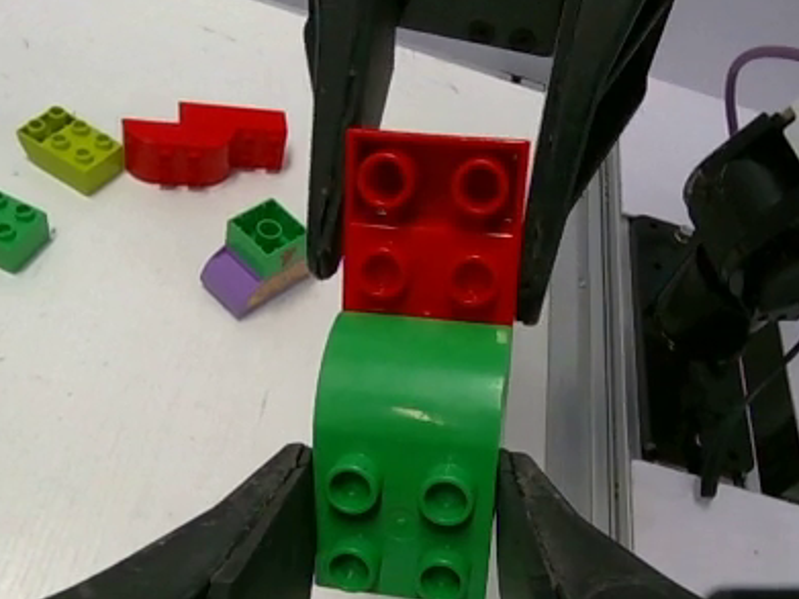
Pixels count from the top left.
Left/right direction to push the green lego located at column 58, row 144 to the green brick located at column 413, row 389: right.
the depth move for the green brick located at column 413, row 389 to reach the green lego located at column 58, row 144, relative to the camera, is farther
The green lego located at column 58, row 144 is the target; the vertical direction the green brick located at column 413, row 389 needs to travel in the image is up.
